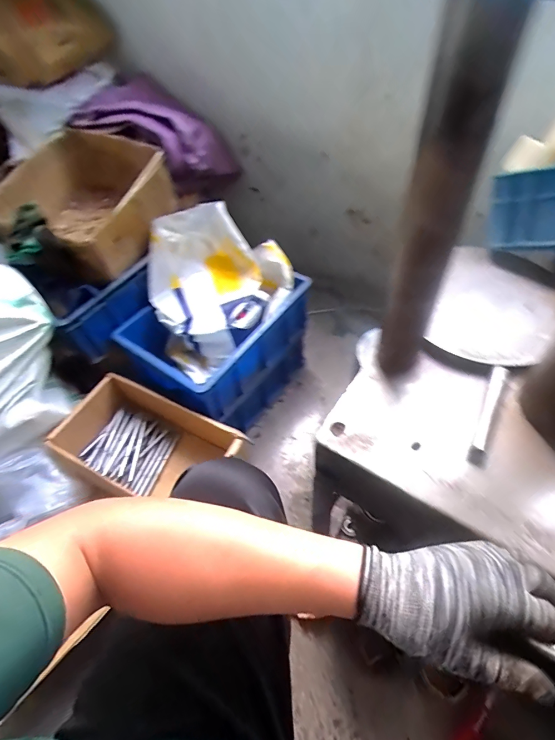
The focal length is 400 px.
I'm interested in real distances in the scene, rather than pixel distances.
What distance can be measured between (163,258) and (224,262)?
0.172 m

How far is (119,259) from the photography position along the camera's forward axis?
0.847m

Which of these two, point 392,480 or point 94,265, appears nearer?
point 392,480

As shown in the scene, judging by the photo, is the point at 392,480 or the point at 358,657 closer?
the point at 392,480

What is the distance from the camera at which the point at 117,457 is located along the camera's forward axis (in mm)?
876

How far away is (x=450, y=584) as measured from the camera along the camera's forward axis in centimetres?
30.9

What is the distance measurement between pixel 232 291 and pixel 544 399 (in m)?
0.691

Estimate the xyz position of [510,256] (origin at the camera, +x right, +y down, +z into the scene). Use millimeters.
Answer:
(390, -190, 667)

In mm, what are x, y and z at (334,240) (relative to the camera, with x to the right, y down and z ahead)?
(178, -406, 1247)

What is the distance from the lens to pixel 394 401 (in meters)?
0.595

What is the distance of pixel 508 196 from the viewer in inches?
25.21

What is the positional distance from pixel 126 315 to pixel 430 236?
706mm

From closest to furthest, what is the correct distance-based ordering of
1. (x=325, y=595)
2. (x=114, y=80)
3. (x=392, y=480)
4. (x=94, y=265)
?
(x=325, y=595)
(x=392, y=480)
(x=94, y=265)
(x=114, y=80)

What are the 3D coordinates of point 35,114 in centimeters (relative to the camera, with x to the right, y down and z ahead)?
(-73.3, -77.4, 120.7)

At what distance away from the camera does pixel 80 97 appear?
41.49 inches

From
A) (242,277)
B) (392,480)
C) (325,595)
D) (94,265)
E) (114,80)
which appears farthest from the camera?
(114,80)

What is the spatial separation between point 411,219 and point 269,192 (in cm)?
99.0

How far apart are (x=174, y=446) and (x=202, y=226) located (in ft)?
1.733

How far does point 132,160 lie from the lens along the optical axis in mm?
970

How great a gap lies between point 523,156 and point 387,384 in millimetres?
501

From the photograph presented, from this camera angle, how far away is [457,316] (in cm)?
61.6

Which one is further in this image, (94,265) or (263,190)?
(263,190)

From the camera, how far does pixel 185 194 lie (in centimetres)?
107.4
